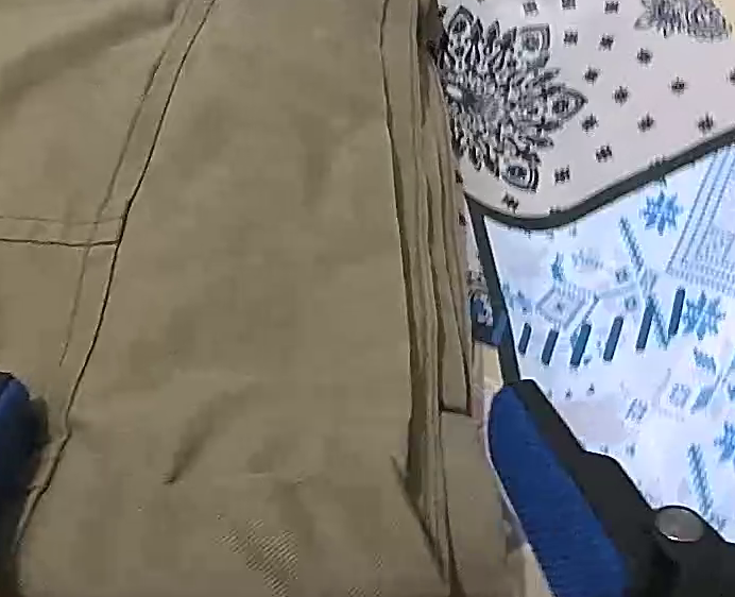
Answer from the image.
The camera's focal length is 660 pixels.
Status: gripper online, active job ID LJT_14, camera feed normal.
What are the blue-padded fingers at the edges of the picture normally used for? Gripping and picking up objects
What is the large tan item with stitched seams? It looks like a folded piece of clothing, probably a pair of pants.
How far is the spot at pixel (362, 443) from the pants near (197, 261)? [cm] 5.3 cm
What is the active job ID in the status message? LJT_14
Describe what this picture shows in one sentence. A gripper with blue-padded fingers is positioned around a folded tan garment, beside fabric with black bandana-style and blue snowflake patterns.
